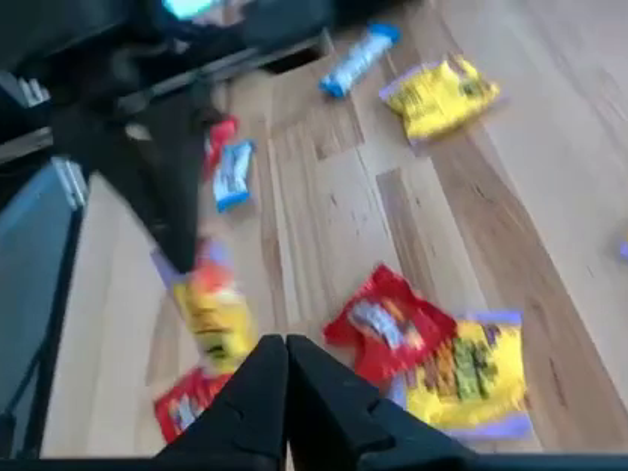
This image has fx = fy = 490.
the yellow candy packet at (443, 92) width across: 6.8 cm
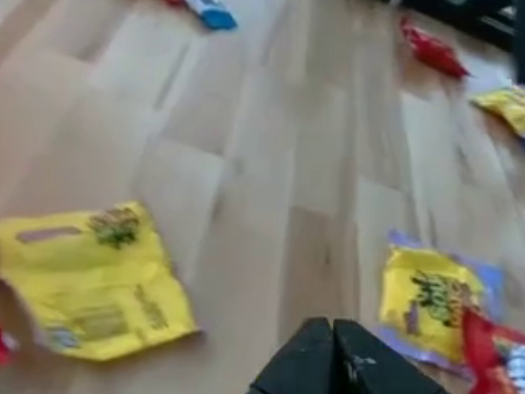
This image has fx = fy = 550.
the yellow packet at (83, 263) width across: 6.4 cm
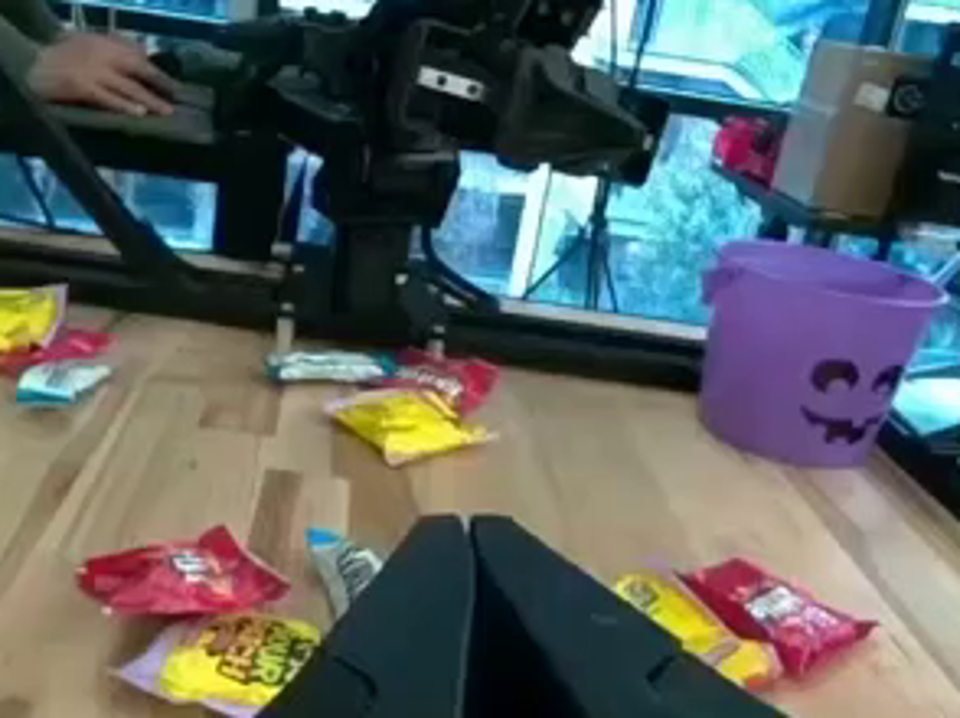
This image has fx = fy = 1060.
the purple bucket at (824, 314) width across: 11.6 cm
